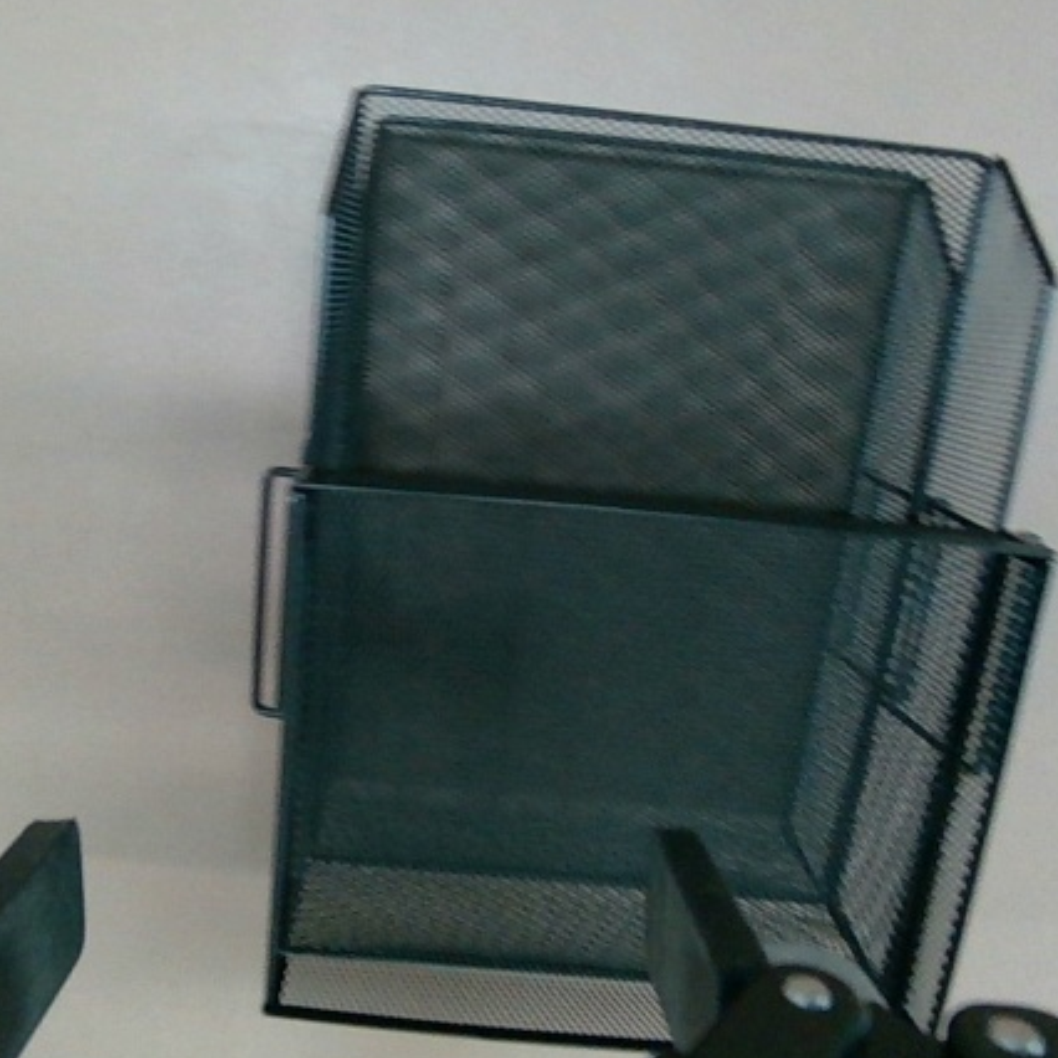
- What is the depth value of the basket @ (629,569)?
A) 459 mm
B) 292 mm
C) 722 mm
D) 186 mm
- A
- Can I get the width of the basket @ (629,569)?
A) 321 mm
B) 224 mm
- A
